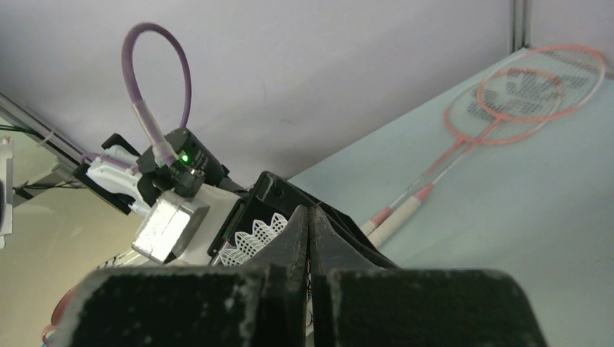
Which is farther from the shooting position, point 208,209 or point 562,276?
point 562,276

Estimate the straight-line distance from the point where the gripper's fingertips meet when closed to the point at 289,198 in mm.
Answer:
81

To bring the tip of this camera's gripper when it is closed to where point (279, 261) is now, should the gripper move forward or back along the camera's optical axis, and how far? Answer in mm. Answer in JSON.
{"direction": "back", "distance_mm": 67}

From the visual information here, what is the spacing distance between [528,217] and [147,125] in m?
0.549

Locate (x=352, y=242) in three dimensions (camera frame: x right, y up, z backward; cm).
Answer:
(3.3, -5.3, -24.0)

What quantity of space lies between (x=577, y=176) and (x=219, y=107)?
680 mm

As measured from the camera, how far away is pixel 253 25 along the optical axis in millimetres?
606

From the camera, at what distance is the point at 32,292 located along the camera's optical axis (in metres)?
0.992

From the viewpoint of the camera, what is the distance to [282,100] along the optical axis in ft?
2.358

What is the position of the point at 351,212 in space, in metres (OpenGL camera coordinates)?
(0.087, -0.079, -0.647)

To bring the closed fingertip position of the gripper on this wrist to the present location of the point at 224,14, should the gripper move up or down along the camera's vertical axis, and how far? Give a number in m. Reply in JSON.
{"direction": "up", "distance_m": 0.317}

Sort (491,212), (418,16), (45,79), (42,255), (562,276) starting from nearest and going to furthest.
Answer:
(562,276)
(491,212)
(45,79)
(418,16)
(42,255)

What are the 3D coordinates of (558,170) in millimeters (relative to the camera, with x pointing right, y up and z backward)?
(421, 6, -521)

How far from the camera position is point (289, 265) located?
79 millimetres

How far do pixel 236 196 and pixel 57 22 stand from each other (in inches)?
21.16

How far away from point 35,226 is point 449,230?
5.024 ft

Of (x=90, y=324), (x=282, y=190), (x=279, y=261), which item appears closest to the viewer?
(x=90, y=324)

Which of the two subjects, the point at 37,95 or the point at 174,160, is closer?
the point at 174,160

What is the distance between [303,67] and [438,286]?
697 mm

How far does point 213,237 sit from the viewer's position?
0.762 feet

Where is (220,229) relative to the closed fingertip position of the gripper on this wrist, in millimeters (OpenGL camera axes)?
(-66, -24, -84)

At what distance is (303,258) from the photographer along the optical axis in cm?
8.7

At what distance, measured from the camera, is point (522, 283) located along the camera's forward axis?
43.9 centimetres

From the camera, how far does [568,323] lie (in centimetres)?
39.0

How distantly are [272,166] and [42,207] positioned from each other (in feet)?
3.767

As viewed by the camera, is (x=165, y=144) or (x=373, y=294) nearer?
(x=373, y=294)

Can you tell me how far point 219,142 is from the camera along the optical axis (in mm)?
743
